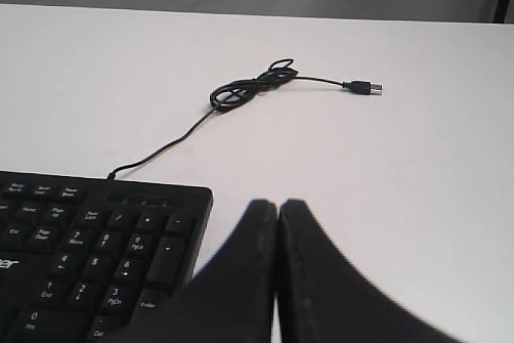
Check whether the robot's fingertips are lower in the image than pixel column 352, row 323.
No

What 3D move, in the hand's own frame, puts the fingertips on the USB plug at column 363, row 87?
10.1 centimetres to the right; 7.8 centimetres down; 40.4 centimetres forward

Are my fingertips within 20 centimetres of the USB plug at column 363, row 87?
No

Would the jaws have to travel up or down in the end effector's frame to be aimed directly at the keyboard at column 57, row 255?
Down

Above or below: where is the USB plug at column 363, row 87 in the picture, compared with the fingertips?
Above

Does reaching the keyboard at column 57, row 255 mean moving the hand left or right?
left

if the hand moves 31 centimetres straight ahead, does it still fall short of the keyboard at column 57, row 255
No

